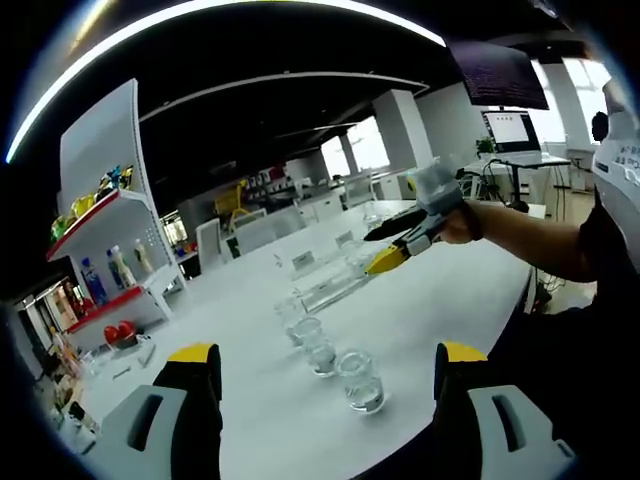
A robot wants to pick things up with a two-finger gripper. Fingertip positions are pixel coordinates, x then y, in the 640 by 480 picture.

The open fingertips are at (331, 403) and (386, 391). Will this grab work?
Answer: No

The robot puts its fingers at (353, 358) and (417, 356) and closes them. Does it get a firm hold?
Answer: No

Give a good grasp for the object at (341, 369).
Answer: [[333, 390], [385, 370]]

